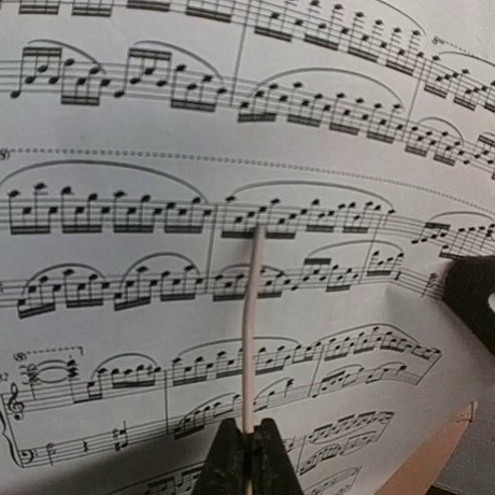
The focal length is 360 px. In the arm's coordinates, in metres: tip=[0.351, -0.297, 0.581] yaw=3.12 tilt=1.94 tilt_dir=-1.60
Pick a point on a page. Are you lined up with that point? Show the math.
Page: pixel (160, 194)
Where the gripper would land, going straight down: (247, 435)
Error right in the image ≈ -0.015 m
Error up in the image ≈ -0.022 m (measured parallel to the ground, though from here the point appears above the landing spot)
Image right, in the arm's axes = (cos(yaw), sin(yaw)) = (cos(3.12), sin(3.12)) = (-1.000, 0.022)
Image up, in the arm's axes = (-sin(yaw), cos(yaw)) = (-0.022, -1.000)
Move = error right · image right + error up · image up = -0.015 · (-1.000, 0.022) + (-0.022) · (-0.022, -1.000) = (0.015, 0.022) m
Goal = tip + move = (0.351, -0.297) + (0.015, 0.022) = (0.366, -0.275) m
Distance to move = √(0.015² + 0.022²) = 0.027 m
Lined up (within 0.02 m)? 0.027 ≥ 0.02, so no
